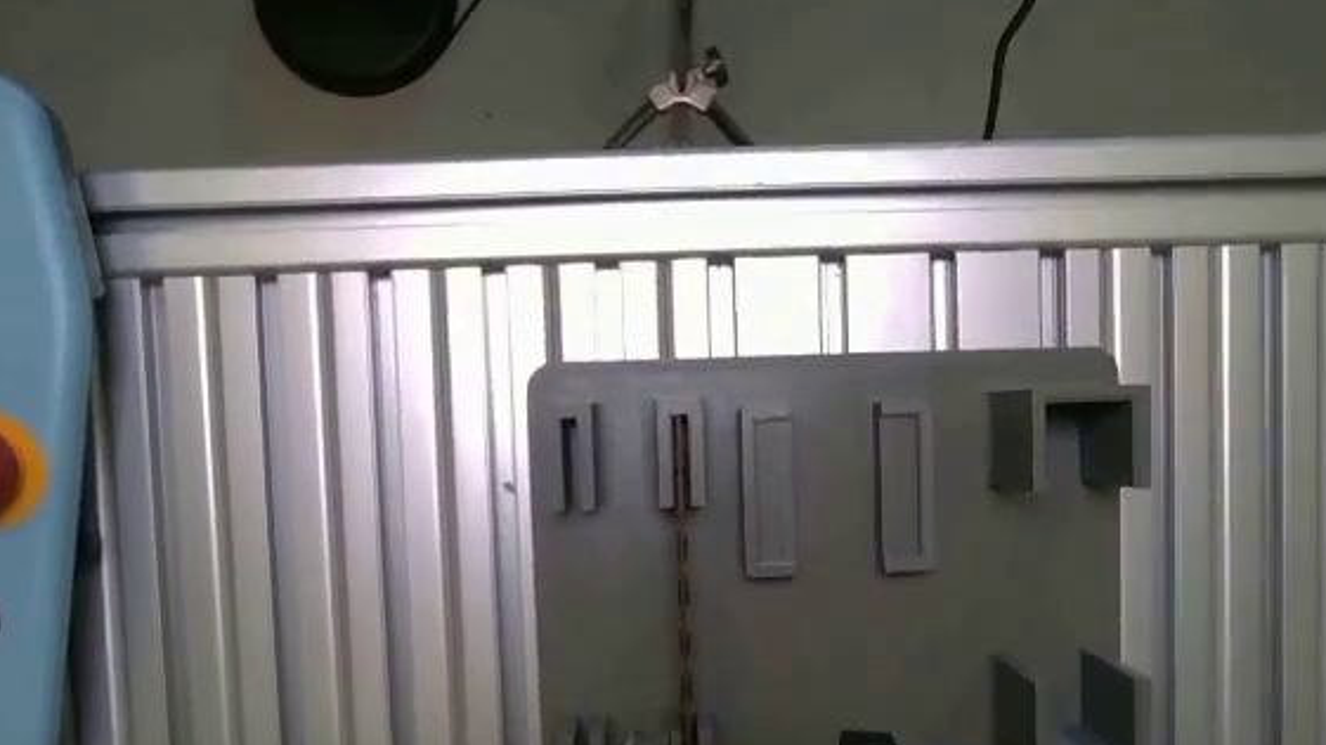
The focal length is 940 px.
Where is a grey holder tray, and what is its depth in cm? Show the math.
Location: (906, 514)
Edges: (539, 665), (1116, 647)
Span in the image = sqrt((1116 - 539)^2 + (665 - 647)^2) = 577 px
Real span: about 20.4 cm
Distance = focal length * real span / span in the image = 940 * 20.4 / 577 = 33.2 cm
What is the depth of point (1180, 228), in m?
0.331
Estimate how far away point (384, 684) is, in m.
0.331
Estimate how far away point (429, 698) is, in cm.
33.3
